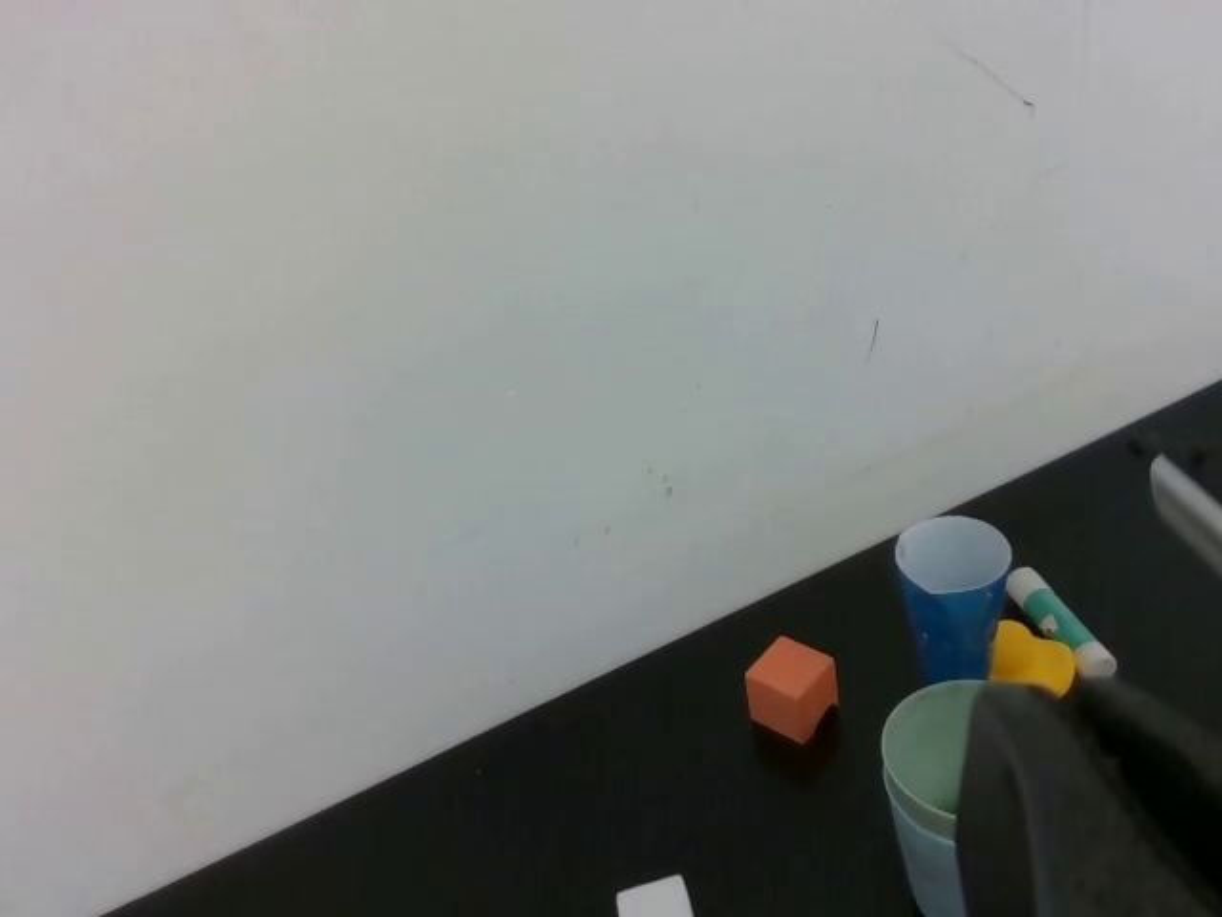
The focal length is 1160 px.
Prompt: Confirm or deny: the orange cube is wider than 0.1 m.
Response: no

